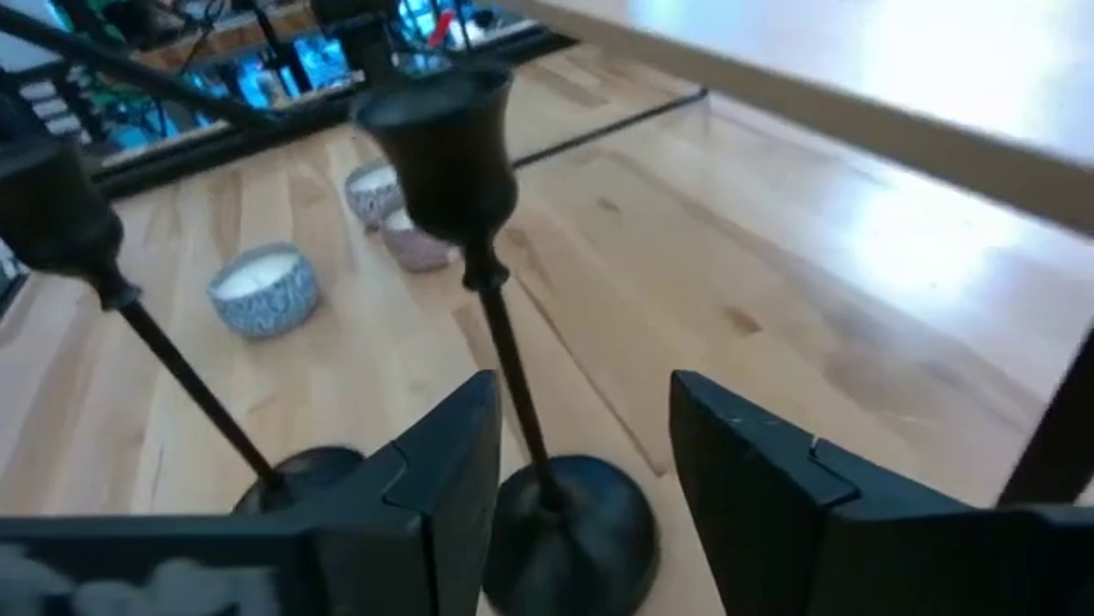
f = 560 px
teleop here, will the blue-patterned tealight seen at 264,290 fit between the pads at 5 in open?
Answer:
Yes
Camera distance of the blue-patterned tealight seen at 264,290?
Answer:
12.7 in
